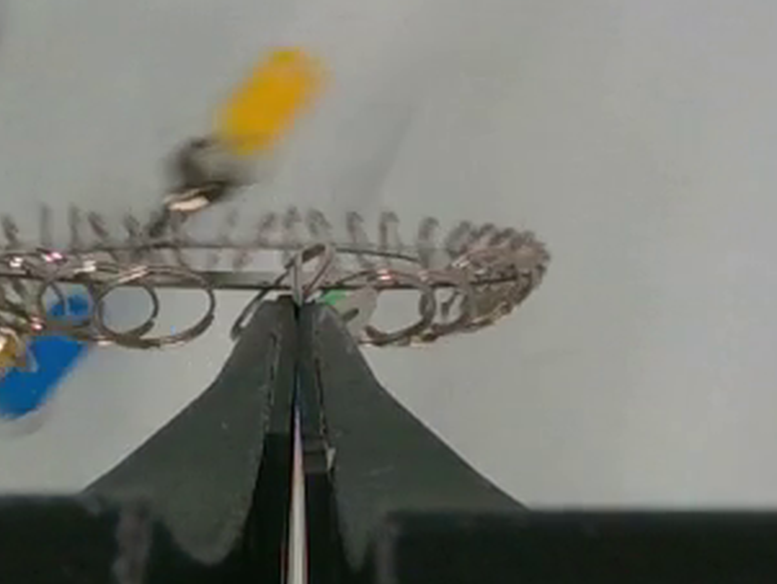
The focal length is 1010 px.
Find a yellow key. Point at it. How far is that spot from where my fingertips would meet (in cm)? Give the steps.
Where the fingertips would meet: at (297, 322), depth: about 14.9 cm
Yellow key: at (262, 109), depth: about 37.8 cm
Ahead = object depth - fingertip depth = 37.8 - 14.9 = 22.9 cm
Right of the fingertips: about -1.5 cm
Down from the fingertips: about -5.3 cm
Total distance = sqrt(ahead^2 + right^2 + down^2) = sqrt(22.9^2 + (-1.5)^2 + (-5.3)^2) = 23.6 cm
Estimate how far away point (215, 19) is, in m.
0.383
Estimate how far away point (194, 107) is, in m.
0.376
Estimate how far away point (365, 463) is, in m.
0.087
